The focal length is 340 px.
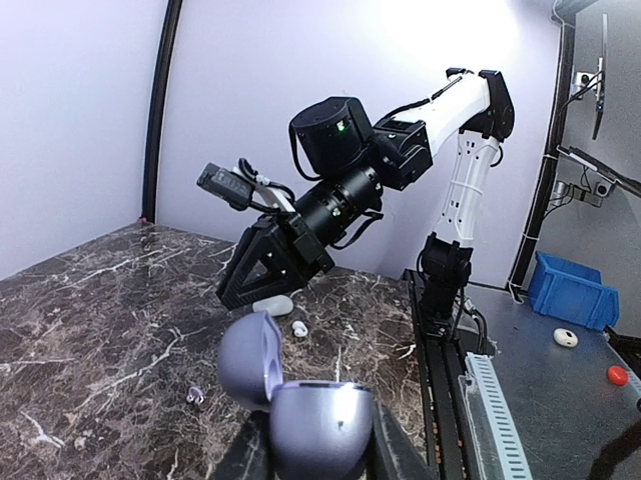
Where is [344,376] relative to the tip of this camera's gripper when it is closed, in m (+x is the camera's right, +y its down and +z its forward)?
(0.038, 0.120, 0.327)

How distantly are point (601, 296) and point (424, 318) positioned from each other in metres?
0.47

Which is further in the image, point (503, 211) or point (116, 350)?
point (503, 211)

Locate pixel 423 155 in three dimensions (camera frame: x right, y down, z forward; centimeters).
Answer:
(12.3, -9.6, 36.0)

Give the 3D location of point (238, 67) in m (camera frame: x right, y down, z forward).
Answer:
(-0.185, -0.441, 0.779)

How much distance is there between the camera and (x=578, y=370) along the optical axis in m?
0.46

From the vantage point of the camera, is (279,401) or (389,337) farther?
(389,337)

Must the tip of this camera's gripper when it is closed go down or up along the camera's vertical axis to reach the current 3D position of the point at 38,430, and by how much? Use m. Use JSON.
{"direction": "down", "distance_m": 0.131}

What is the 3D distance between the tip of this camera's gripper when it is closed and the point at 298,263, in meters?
0.23

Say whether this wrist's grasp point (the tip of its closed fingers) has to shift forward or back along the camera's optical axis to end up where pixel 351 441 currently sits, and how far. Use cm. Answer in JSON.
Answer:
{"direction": "back", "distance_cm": 2.2}

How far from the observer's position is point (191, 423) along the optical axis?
303 millimetres

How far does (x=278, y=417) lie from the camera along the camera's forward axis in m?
0.07

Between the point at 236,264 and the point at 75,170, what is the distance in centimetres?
55.6

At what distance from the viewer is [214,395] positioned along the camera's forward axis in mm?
350

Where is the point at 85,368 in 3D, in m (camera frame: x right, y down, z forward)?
(-0.271, 0.151, 0.329)

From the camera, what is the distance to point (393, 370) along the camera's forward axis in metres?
0.44

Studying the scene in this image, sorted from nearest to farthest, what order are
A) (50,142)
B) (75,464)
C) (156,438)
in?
(75,464) < (156,438) < (50,142)

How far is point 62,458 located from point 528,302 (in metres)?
0.92

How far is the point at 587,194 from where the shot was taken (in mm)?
693

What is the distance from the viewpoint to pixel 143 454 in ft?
0.82

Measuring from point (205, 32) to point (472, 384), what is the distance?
38.39 inches

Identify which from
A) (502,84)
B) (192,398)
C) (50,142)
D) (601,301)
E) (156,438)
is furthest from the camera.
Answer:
(601,301)

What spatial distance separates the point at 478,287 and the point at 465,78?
0.52m

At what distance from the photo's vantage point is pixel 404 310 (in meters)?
0.62

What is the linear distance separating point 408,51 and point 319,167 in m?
0.56

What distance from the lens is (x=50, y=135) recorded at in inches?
20.67
